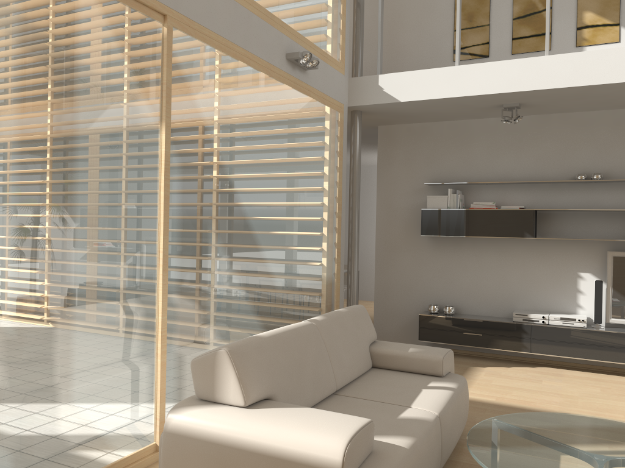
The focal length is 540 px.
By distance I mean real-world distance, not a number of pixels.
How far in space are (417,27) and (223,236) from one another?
414cm

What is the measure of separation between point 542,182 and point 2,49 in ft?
16.7

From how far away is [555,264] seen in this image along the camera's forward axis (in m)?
5.81

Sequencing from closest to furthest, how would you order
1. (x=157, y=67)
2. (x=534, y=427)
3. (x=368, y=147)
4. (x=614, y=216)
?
(x=534, y=427) → (x=157, y=67) → (x=614, y=216) → (x=368, y=147)

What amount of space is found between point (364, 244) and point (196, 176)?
7574mm

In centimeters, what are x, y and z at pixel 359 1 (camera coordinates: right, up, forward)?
(50, 251, 585)

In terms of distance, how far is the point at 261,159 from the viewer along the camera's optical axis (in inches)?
165

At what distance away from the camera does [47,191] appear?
99.9 inches

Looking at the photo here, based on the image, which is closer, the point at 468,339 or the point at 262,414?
the point at 262,414

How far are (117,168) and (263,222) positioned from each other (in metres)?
1.51

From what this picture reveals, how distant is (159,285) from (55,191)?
34.8 inches

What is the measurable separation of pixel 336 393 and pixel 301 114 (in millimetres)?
2538

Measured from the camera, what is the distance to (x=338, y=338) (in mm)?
3419

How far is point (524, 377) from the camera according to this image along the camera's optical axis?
5268 millimetres

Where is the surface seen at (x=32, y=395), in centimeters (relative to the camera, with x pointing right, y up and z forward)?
(-129, -74, 249)

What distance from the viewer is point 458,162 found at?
6.27 m

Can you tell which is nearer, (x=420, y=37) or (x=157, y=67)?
(x=157, y=67)

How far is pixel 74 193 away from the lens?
8.78ft

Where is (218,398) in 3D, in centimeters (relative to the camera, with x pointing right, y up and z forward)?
(-43, -76, 250)

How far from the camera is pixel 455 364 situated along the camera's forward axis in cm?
575

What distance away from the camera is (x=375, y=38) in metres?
6.72

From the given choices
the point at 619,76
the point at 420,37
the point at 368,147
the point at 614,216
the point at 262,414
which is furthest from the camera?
the point at 368,147

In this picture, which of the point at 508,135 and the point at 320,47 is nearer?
the point at 320,47
